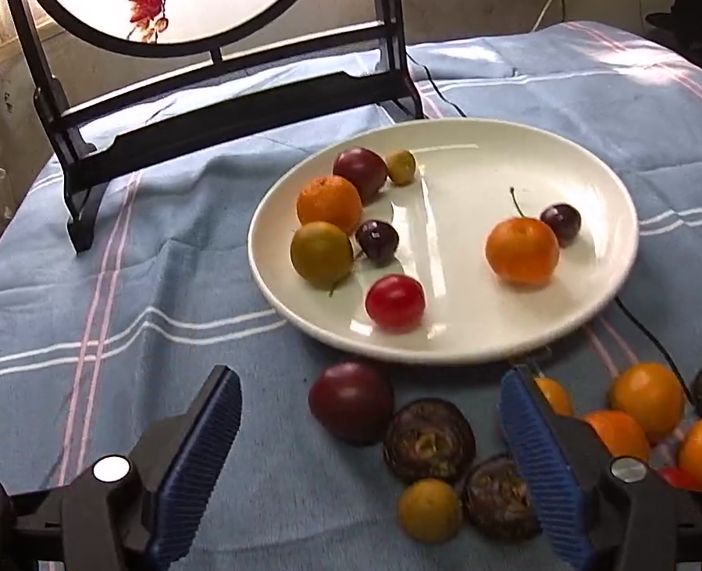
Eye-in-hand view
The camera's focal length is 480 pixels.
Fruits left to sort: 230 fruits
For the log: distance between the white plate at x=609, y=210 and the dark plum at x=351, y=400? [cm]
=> 21.0 centimeters
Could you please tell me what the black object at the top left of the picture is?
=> It is a black stand or frame holding a rounded panel with a red floral design.
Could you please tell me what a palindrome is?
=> A palindrome is a word or phrase that reads the same forwards and backwards, such as "level".
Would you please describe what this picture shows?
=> A robot gripper with blue-padded fingers is reaching over a table with a blue cloth, where assorted small fruits lie on and around an oval plate near a black stand.
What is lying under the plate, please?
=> A blue striped tablecloth.
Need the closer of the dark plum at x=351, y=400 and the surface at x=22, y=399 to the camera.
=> the dark plum at x=351, y=400
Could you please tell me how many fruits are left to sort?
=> 230 fruits.
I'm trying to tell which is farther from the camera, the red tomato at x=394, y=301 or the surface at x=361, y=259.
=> the surface at x=361, y=259
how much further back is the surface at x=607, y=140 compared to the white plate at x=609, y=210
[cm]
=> 11.7 centimeters
